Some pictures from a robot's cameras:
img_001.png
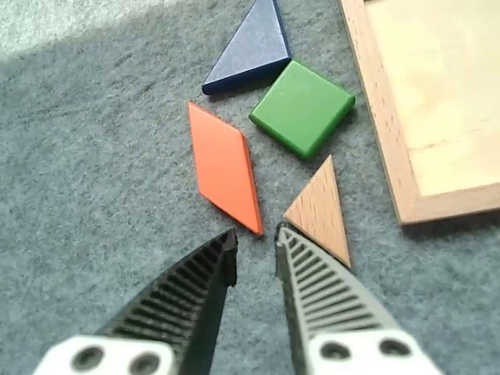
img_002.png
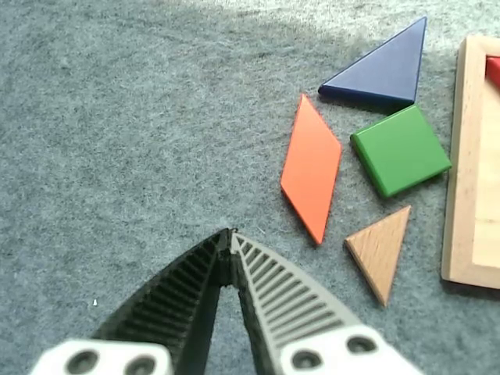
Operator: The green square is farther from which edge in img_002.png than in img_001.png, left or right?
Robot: left
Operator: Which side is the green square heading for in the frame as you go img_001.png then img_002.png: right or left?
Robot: right
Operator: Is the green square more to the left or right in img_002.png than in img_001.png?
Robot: right
